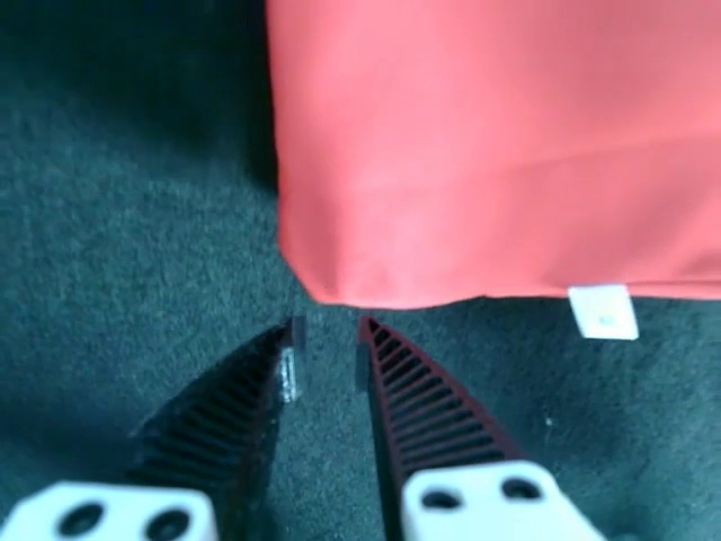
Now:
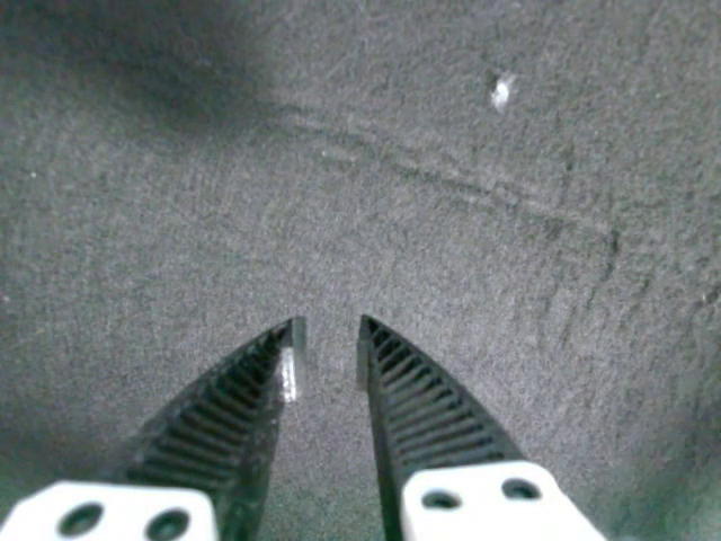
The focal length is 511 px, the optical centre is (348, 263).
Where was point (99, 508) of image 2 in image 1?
on the gripper
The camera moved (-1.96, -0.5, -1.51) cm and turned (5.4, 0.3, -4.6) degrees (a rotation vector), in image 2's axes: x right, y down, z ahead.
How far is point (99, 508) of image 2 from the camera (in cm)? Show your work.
Match in image 1: it moves with the camera, so can't triangulate
Estimated depth: about 7.1 cm
